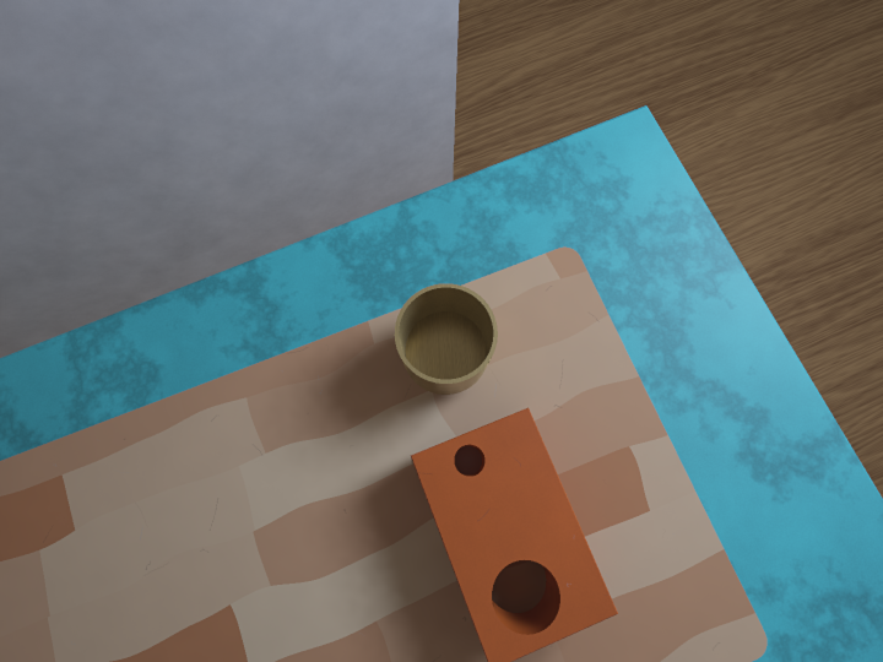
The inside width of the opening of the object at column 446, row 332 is 46 millimeters.
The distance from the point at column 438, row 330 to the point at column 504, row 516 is 107 millimeters.
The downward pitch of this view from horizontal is 76°.
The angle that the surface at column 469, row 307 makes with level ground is 90°.
